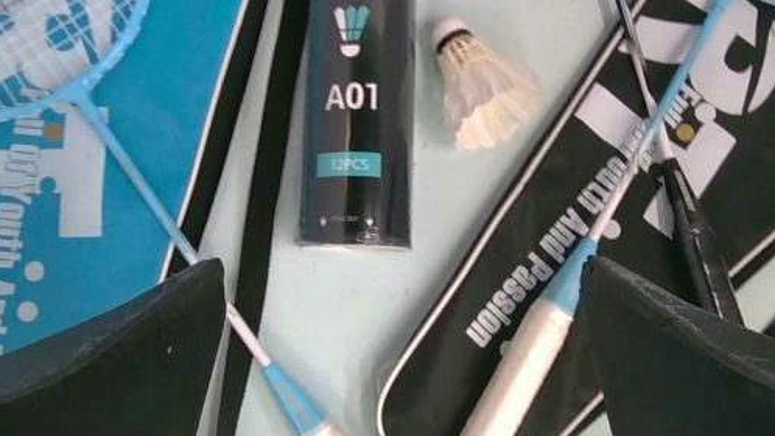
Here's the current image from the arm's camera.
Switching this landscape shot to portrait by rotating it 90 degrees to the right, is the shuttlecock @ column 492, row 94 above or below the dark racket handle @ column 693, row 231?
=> above
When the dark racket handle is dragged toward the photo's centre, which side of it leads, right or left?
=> left
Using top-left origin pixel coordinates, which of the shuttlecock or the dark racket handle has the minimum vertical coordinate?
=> the shuttlecock
